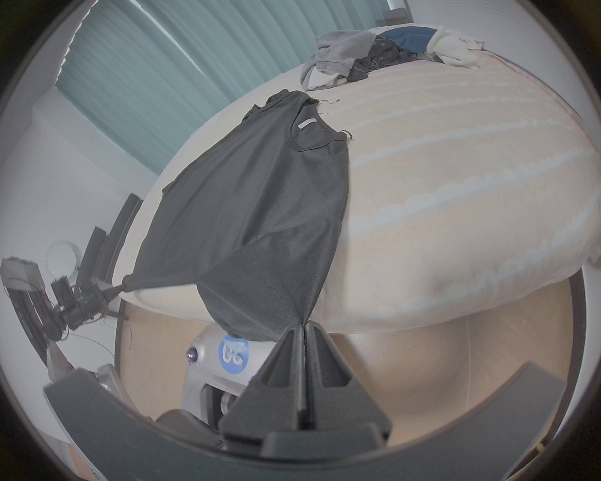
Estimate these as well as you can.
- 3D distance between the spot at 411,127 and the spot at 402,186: 0.104 m.
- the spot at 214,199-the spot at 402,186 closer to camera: The spot at 402,186.
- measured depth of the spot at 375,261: 0.116 m.
